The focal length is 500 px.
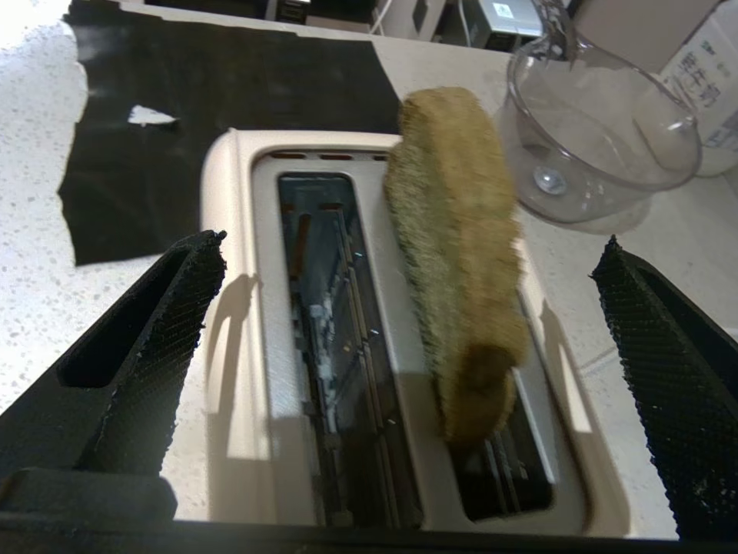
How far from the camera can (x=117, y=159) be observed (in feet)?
1.208

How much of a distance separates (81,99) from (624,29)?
0.773m

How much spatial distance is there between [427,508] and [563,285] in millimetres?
320

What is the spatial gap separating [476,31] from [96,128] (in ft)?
5.543

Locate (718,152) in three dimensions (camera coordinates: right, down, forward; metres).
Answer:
(0.354, -0.126, 0.500)

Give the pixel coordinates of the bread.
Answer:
(457,254)

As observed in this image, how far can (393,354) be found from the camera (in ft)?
0.526

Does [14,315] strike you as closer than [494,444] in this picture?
No

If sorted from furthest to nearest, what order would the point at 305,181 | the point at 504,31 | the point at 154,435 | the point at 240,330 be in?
the point at 504,31 > the point at 305,181 > the point at 240,330 > the point at 154,435

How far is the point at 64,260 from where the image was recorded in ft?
1.052

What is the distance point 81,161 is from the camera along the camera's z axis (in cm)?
36.1

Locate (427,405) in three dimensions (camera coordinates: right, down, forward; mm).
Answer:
(18, 40, 153)

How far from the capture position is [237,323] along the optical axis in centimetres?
14.8

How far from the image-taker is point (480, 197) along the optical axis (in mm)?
109

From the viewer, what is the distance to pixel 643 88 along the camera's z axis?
450 millimetres

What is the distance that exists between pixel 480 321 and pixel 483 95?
18.76 inches

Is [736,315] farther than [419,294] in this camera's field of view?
Yes

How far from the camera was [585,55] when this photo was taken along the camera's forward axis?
1.480ft
